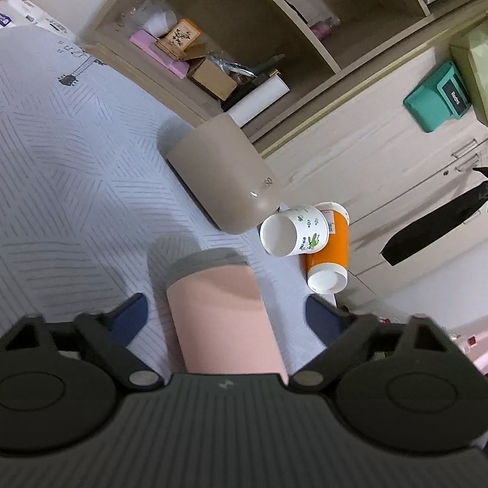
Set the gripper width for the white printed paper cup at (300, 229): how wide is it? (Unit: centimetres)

about 5.6 cm

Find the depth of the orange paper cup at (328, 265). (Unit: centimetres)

about 37.3 cm

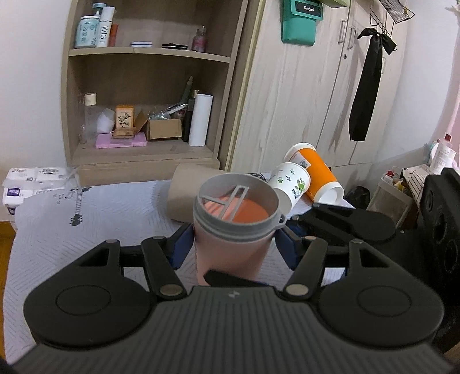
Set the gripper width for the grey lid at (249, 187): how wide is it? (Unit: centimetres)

about 5.4 cm

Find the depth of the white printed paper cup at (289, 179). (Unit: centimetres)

about 32.9 cm

